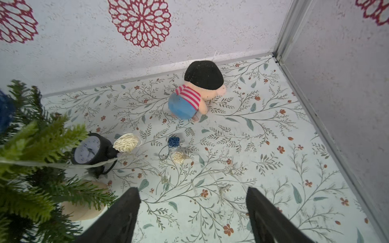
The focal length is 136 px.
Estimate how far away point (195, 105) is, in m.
0.36
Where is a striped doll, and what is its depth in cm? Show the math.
Position in the image: (189, 99)
Edges: (182, 119), (215, 65)
Apparent size = √((215 - 182)² + (119 - 65)²) = 63 px
True size ≈ 16.1 cm
Distance = focal length · true size / apparent size = 136 · 16.1 / 63 = 34.8 cm
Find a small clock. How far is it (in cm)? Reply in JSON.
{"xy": [90, 151], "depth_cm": 35.7}
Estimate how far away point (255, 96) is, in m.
0.41
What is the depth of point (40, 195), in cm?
12.4
